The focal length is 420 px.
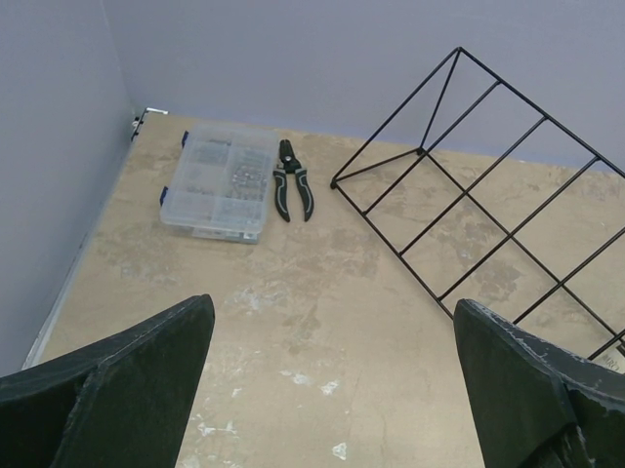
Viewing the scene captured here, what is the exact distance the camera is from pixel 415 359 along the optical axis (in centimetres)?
53.0

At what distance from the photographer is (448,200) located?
70.2 cm

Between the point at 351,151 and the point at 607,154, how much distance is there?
1.683 ft

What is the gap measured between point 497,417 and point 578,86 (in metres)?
0.760

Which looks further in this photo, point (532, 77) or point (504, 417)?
point (532, 77)

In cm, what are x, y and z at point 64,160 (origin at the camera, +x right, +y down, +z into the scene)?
(-31.2, -9.4, 56.5)

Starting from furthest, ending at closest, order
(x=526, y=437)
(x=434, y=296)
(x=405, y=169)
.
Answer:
1. (x=405, y=169)
2. (x=434, y=296)
3. (x=526, y=437)

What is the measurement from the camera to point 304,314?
0.553 meters

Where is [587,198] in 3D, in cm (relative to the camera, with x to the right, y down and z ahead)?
(51.9, -6.7, 74.4)

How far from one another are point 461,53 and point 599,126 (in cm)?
31.5

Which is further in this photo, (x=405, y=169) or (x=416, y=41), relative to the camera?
(x=405, y=169)

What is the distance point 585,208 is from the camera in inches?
28.70

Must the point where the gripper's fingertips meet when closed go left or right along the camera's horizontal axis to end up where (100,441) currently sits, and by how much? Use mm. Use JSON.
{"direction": "left", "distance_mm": 49}

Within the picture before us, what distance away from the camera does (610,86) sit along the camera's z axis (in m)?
0.663

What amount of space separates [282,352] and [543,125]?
615 millimetres

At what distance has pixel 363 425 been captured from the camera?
0.477 m

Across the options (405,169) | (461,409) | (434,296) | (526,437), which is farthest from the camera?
(405,169)

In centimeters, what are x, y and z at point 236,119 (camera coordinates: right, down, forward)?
(-13.3, -20.5, 77.0)

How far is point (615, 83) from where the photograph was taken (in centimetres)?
65.9

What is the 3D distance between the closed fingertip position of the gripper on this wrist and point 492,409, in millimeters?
62

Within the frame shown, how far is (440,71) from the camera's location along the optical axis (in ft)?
2.209

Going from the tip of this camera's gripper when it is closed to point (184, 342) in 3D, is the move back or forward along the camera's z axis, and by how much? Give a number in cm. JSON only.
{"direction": "back", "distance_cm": 2.2}

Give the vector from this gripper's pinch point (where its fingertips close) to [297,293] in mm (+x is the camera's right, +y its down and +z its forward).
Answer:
(-26, 55, 422)

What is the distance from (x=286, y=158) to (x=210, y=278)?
247 mm

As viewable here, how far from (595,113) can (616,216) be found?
0.194 meters

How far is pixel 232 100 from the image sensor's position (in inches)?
29.23

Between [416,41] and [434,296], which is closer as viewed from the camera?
[434,296]
